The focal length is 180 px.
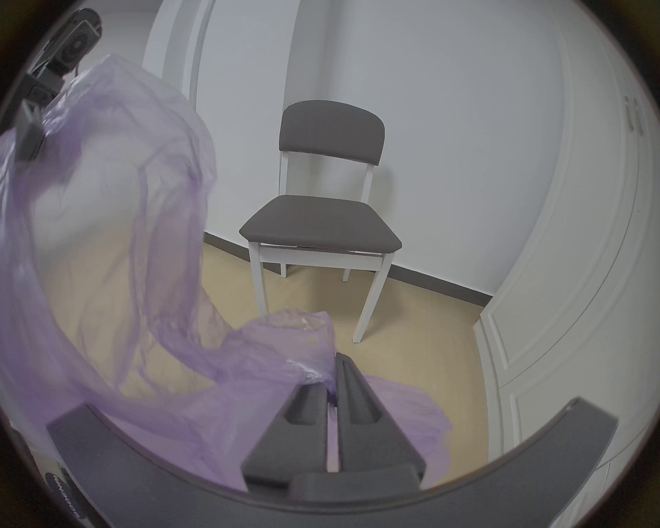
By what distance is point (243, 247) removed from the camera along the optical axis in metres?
0.950

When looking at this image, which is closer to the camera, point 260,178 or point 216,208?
point 260,178

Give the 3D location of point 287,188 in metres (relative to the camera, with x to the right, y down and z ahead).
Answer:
(-0.175, -0.312, 0.689)

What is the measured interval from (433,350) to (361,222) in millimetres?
615

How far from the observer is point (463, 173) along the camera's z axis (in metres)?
0.631

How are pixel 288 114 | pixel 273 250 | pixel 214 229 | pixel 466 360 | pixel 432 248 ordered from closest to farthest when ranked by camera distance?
pixel 273 250 < pixel 288 114 < pixel 466 360 < pixel 432 248 < pixel 214 229

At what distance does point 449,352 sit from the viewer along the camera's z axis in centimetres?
63.1

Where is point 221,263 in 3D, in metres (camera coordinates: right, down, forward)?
(-0.640, -0.009, 0.951)

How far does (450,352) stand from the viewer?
24.87 inches

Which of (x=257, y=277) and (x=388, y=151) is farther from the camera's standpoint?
(x=388, y=151)

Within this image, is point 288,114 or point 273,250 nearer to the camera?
point 273,250

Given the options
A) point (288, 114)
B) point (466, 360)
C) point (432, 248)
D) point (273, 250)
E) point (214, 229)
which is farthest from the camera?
point (214, 229)

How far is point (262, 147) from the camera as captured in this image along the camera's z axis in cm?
63.3

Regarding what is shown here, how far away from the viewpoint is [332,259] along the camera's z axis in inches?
17.26

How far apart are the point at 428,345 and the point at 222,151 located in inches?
52.04

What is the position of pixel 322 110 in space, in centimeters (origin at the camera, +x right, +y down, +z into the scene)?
(-2.8, -55.0, 51.4)

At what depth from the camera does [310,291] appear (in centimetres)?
86.7

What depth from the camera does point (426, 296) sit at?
36.56 inches

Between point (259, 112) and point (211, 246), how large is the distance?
886mm

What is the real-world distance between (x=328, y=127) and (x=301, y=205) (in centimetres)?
31.4

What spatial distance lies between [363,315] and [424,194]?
2.054 feet

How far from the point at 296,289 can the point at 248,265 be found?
338mm

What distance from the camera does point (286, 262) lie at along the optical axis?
435 mm
